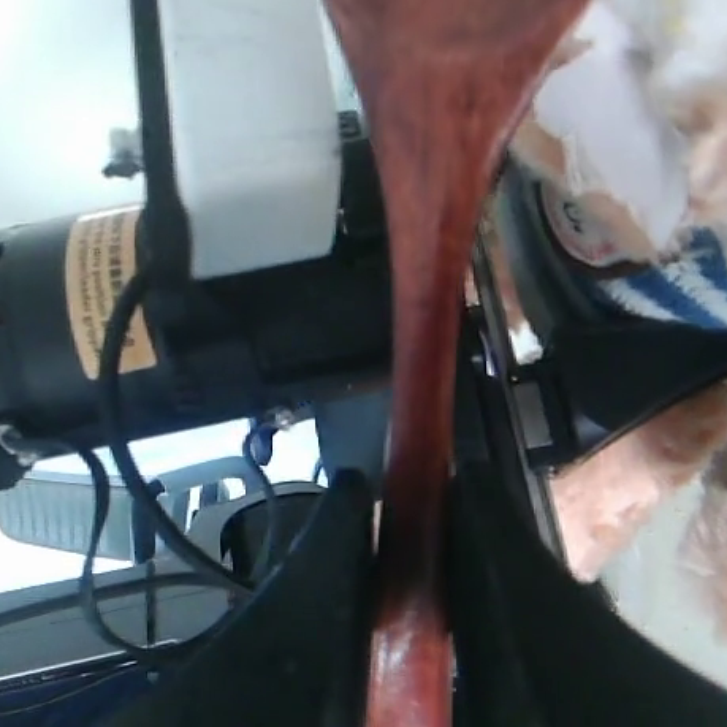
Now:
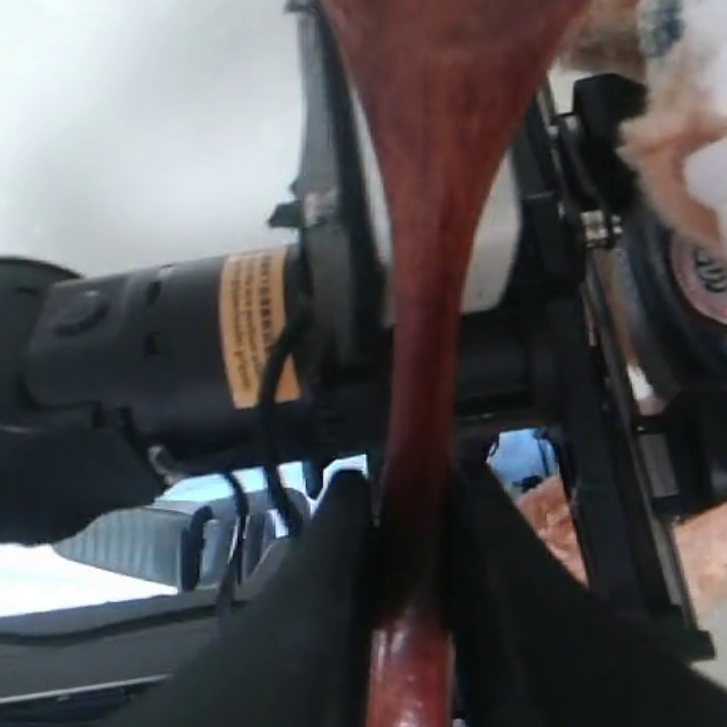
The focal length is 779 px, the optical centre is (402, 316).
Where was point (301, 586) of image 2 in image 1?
on the gripper
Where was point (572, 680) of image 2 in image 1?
on the gripper
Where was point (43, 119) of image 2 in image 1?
out of view
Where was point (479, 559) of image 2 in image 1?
on the gripper
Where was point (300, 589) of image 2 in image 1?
on the gripper
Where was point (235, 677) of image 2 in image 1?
on the gripper
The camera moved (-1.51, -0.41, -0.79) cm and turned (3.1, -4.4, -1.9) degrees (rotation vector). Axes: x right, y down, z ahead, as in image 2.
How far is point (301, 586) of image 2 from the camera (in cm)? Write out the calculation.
In image 1: it moves with the camera, so can't triangulate
Estimated depth ≈ 8.2 cm
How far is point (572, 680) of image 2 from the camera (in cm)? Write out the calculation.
In image 1: it moves with the camera, so can't triangulate
Estimated depth ≈ 6.4 cm
